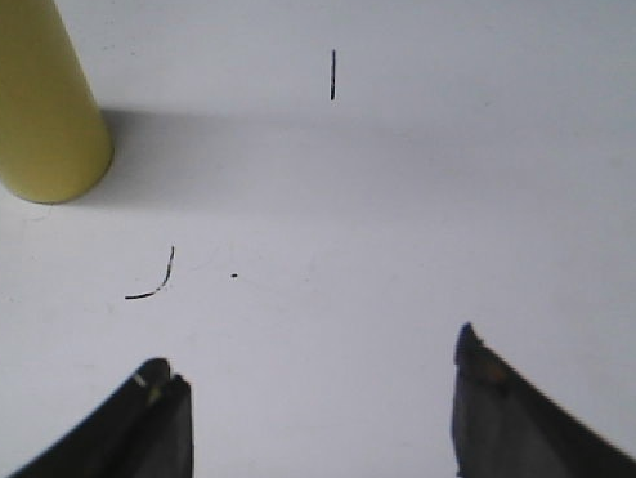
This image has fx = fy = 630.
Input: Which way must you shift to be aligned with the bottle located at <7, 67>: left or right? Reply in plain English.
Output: To reach the bottle located at <7, 67>, the hand has to go left.
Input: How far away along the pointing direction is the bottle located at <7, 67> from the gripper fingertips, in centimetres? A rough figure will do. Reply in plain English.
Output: The axial distance from the jaws to the bottle located at <7, 67> is 16 centimetres.
